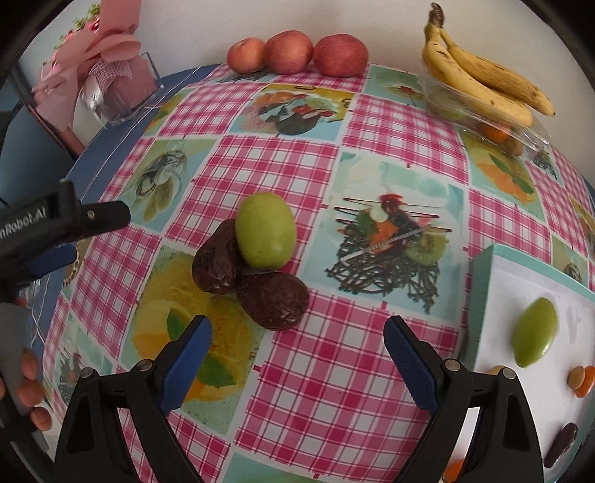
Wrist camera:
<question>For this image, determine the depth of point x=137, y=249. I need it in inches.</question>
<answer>Depth: 7 in.</answer>
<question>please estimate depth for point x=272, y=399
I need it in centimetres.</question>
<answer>Around 12 cm.</answer>
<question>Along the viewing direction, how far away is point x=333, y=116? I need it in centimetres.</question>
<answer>It's 19 cm away.</answer>
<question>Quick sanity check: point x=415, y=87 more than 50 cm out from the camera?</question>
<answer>no</answer>
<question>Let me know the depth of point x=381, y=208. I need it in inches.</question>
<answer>That's 6 in.</answer>
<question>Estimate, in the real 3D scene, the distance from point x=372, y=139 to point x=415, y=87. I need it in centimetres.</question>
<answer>Best guess: 18 cm.</answer>
